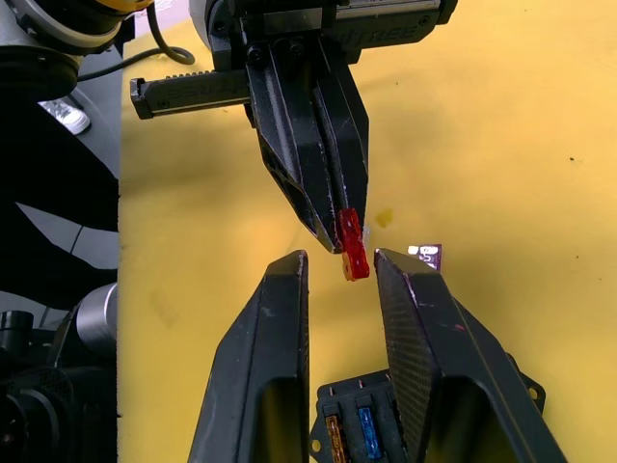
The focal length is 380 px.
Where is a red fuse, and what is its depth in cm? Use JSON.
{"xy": [357, 269], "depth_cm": 10.3}
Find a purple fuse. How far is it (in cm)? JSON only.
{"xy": [429, 253], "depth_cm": 21.8}
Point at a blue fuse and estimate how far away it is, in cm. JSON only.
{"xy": [373, 441], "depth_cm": 16.0}
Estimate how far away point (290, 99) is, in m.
0.119
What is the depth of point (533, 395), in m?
0.171
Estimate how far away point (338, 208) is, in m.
0.109
